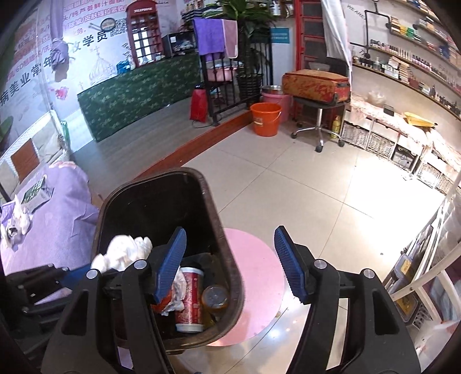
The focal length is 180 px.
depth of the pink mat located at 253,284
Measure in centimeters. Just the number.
41.4
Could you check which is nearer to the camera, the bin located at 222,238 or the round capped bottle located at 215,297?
bin
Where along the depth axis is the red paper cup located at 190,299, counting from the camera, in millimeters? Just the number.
338
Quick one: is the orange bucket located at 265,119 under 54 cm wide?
yes
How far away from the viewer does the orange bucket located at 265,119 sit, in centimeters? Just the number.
145.1
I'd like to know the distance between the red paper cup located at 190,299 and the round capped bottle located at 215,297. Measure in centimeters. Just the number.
9.7
